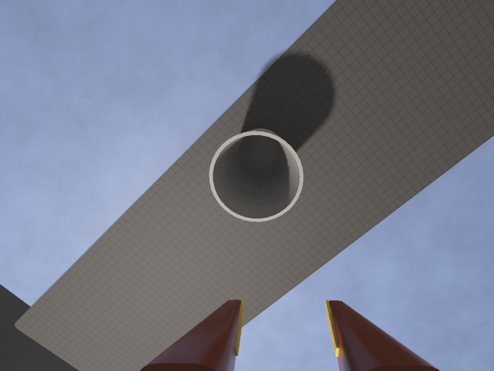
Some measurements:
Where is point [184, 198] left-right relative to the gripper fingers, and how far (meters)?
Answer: left: 0.106
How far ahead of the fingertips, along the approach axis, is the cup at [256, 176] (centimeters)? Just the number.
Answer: 23.8
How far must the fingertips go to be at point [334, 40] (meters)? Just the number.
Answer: 0.275
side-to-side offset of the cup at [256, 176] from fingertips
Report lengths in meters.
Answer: left: 0.024
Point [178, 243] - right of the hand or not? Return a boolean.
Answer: false
